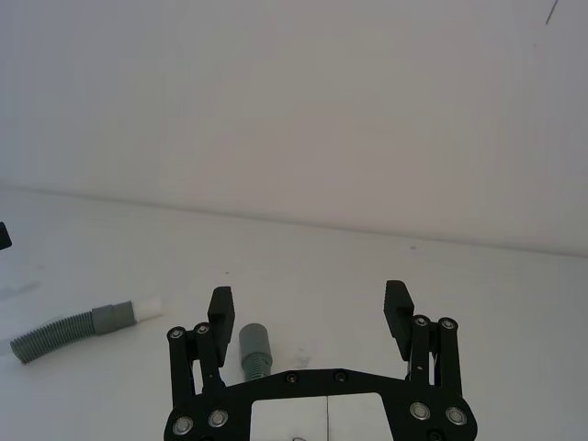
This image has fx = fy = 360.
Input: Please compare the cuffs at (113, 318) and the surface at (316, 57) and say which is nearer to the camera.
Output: the cuffs at (113, 318)
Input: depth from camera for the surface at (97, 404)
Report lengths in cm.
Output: 30.3 cm
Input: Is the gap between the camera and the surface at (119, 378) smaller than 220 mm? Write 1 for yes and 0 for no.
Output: 0
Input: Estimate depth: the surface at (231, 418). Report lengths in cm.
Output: 10.2 cm
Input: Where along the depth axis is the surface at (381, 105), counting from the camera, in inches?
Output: 19.6 in
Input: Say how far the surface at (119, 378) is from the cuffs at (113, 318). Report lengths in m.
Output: 0.069 m
